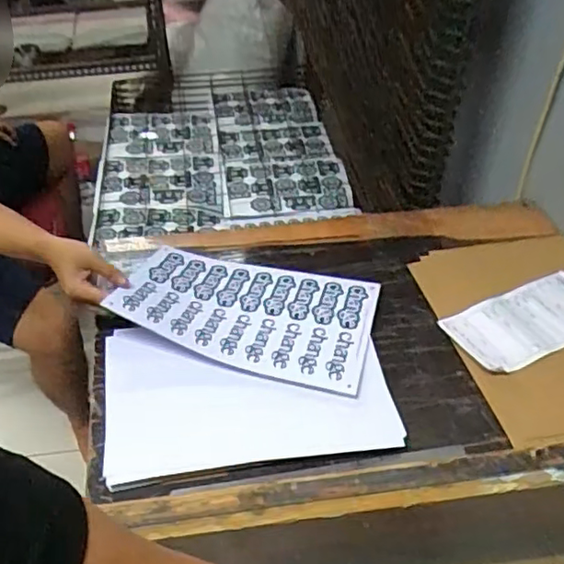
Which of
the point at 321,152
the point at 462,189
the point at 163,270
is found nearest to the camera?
the point at 163,270

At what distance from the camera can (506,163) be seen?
1.310 meters

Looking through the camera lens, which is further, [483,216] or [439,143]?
[439,143]

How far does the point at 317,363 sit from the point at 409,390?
4.73 inches

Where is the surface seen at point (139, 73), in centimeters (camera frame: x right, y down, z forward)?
(-50.8, -74.0, 221.4)

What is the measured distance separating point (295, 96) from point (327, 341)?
4.899 ft

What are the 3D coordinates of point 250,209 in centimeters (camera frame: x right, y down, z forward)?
(-8.2, -18.8, 161.5)

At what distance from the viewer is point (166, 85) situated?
2.225 m

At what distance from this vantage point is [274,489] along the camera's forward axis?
48.9 centimetres

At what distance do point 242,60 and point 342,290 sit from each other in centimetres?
208.9

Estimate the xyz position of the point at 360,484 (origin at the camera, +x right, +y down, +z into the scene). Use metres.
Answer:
(0.063, 0.163, 0.495)

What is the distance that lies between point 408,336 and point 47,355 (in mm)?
820

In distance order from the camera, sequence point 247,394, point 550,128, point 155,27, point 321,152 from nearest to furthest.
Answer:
point 247,394 → point 550,128 → point 321,152 → point 155,27

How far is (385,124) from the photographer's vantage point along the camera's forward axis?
1253 millimetres

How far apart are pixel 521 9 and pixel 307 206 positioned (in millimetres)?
692

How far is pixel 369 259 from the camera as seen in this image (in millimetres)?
956

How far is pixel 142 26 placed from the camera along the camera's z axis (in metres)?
2.477

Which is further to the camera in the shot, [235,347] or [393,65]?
[393,65]

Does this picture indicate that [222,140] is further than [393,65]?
Yes

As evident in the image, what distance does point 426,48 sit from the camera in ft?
3.479

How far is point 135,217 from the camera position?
1.531 m

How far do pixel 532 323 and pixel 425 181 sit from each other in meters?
0.486

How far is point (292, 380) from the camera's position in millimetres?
748
